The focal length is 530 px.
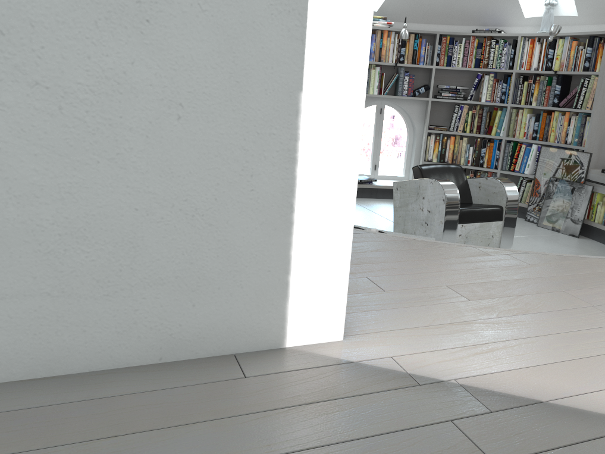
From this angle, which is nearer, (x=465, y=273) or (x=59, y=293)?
(x=59, y=293)

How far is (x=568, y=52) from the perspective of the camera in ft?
18.2

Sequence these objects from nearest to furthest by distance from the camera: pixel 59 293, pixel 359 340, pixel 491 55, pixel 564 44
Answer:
pixel 59 293
pixel 359 340
pixel 564 44
pixel 491 55

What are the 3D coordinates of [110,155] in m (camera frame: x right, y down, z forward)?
(-0.39, -0.15, 1.07)

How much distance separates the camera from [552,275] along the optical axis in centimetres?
203

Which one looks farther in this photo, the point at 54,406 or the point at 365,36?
the point at 365,36

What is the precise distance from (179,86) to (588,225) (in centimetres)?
541

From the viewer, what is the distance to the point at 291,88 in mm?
1167

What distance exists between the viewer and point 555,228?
221 inches

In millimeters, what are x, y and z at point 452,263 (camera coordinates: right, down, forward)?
(594, 143, 2095)

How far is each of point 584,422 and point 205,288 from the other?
86cm

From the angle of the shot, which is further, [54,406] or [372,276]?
[372,276]

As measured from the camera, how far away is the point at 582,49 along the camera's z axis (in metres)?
5.40

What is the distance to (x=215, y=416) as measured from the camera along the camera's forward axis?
1052mm

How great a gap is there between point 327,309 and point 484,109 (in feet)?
18.2

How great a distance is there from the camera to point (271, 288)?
1.28 m

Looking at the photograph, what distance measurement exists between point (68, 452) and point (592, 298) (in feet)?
5.48

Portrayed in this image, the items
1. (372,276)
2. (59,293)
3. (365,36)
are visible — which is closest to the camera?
(59,293)

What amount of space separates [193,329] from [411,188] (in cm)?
360

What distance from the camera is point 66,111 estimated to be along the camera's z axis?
1019mm

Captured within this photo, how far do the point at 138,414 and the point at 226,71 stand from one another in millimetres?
716

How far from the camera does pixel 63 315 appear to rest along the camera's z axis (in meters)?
1.12

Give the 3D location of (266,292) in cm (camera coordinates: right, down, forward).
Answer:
(-9, 16, 128)
